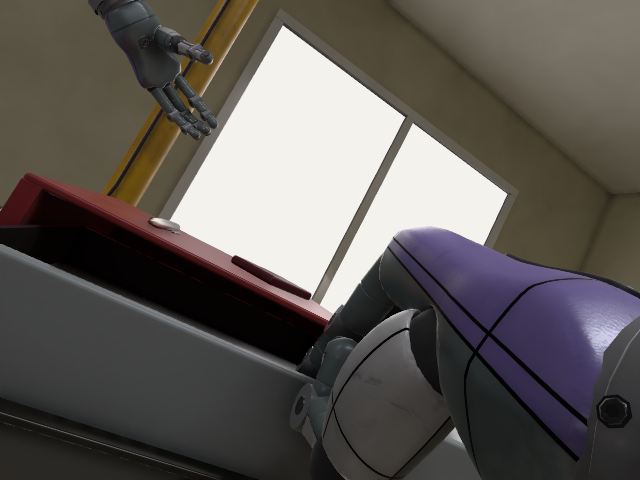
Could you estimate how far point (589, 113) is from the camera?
82.96 inches

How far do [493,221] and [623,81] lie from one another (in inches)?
37.15

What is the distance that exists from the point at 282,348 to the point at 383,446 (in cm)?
42.1

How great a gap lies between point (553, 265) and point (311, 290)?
1.769 metres

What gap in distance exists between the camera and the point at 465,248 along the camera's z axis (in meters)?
0.101

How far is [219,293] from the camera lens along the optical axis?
18.19 inches

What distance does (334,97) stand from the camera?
198.5 cm

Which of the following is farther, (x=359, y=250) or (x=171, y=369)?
(x=359, y=250)

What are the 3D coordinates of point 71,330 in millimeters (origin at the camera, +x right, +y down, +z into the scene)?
(-86, 31, 126)

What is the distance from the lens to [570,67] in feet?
6.201

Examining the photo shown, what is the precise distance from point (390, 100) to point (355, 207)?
0.633 meters

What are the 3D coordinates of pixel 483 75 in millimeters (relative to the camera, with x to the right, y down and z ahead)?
(997, -1003, 2232)

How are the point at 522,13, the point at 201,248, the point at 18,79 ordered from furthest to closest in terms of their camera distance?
1. the point at 522,13
2. the point at 18,79
3. the point at 201,248

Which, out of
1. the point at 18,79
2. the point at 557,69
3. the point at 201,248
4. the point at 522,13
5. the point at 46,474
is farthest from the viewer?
the point at 557,69

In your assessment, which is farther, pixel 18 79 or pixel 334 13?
pixel 334 13

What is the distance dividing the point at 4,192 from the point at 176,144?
730 millimetres

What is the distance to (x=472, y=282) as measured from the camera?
7.9cm

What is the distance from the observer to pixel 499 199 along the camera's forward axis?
2.366 meters

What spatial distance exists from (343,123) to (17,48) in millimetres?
1492

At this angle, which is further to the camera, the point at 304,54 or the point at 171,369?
the point at 304,54

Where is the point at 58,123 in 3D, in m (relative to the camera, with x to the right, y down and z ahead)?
(-1.148, -0.511, 1.606)

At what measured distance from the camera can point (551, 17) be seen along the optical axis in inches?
66.78

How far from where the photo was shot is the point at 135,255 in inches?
16.93
